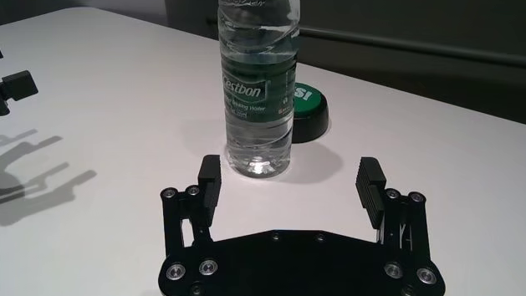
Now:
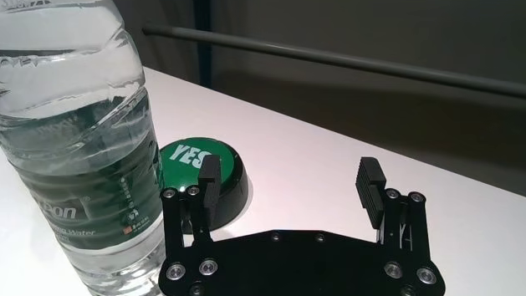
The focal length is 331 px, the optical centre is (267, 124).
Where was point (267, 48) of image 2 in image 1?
[309, 30]
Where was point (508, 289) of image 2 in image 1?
[520, 169]
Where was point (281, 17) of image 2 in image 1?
[318, 5]
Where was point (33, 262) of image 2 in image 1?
[186, 151]
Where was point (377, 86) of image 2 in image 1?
[405, 65]
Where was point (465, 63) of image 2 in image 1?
[487, 39]
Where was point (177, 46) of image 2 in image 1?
hidden
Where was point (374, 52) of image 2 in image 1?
[402, 33]
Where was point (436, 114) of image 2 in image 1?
[460, 89]
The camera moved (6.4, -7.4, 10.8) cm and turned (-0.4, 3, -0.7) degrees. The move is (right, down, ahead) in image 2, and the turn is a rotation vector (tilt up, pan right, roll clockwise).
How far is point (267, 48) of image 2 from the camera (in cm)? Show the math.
Same point in image 1: (309, 30)
Lens distortion: small
Corrected for the turn = (309, 30) rotated by (0.4, -3, 0.7) degrees = (293, 28)
Parallax in x = 293 - 267 = 26 px
Pixels from centre = 293 - 267 = 26 px
Depth = (focal length * move right - pixels from centre * move ahead) / parallax = (331 * 6.4 - 26 * 10.8) / 26 = (2118.4 - 280.8) / 26 = 1837.6 / 26 = 70.7 cm
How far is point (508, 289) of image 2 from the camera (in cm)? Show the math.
Same point in image 1: (520, 169)
Lens distortion: small
Corrected for the turn = (520, 169) rotated by (0.4, -3, 0.7) degrees = (493, 168)
Parallax in y = 168 - 289 = -121 px
Pixels from centre = 168 - 124 = 44 px
Depth = (focal length * move down - pixels from centre * move ahead) / parallax = (331 * (-7.4) - 44 * 10.8) / (-121) = (-2449.4 - 475.2) / (-121) = -2924.6 / (-121) = 24.2 cm
